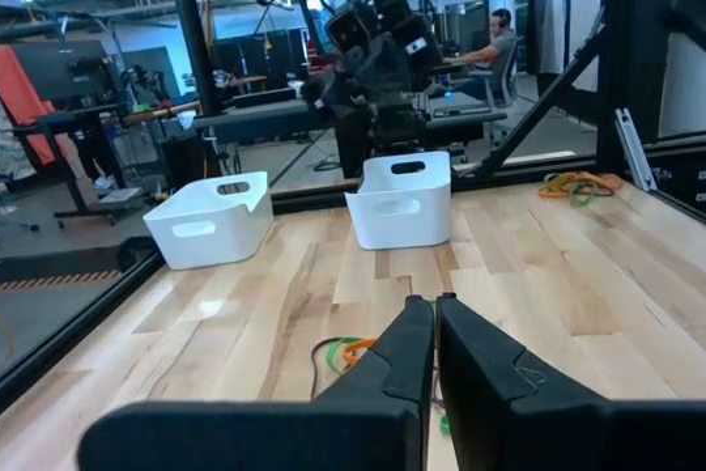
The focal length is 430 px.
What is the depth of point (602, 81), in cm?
68.9
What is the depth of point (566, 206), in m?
0.627
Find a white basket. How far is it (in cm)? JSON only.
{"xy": [399, 204], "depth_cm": 52.2}
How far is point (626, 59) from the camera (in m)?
0.661
